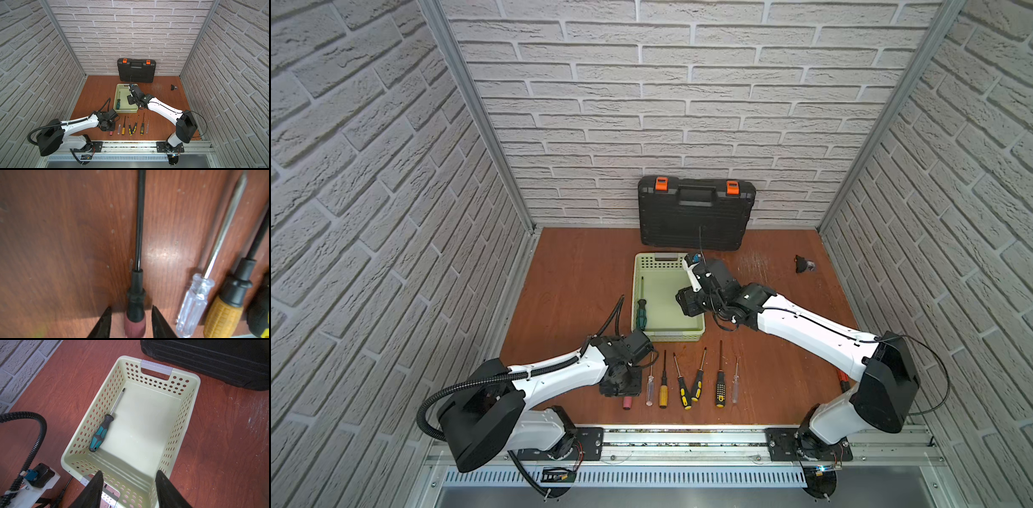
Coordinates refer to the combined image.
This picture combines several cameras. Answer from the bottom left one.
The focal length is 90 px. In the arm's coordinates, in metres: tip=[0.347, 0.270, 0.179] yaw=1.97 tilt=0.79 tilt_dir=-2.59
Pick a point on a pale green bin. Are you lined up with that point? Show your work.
Pale green bin: at (197, 379)
Going straight down, the gripper lands at: (140, 463)
Error right in the image ≈ 0.133 m
Error up in the image ≈ 0.169 m
Image right, in the arm's axes = (cos(yaw), sin(yaw)) = (cos(1.97), sin(1.97)) = (-0.389, 0.921)
Image up, in the arm's axes = (-sin(yaw), cos(yaw)) = (-0.921, -0.389)
Move = error right * image right + error up * image up = 0.133 * (-0.389, 0.921) + 0.169 * (-0.921, -0.389) = (-0.207, 0.057) m
New position = tip + move = (0.347, 0.270) + (-0.207, 0.057) = (0.140, 0.327) m
Distance to move = sqrt((-0.207)^2 + 0.057^2) = 0.215 m
Lined up (within 0.02 m)? 0.215 >= 0.02, so no
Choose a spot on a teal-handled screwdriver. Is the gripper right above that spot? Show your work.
Teal-handled screwdriver: at (100, 434)
Going straight down, the gripper lands at: (140, 463)
Error right in the image ≈ -0.107 m
Error up in the image ≈ 0.070 m
Image right, in the arm's axes = (cos(yaw), sin(yaw)) = (cos(1.97), sin(1.97)) = (-0.389, 0.921)
Image up, in the arm's axes = (-sin(yaw), cos(yaw)) = (-0.921, -0.389)
Move = error right * image right + error up * image up = -0.107 * (-0.389, 0.921) + 0.070 * (-0.921, -0.389) = (-0.023, -0.126) m
New position = tip + move = (0.347, 0.270) + (-0.023, -0.126) = (0.324, 0.144) m
Distance to move = sqrt((-0.023)^2 + (-0.126)^2) = 0.128 m
Lined up (within 0.02 m)? 0.128 >= 0.02, so no
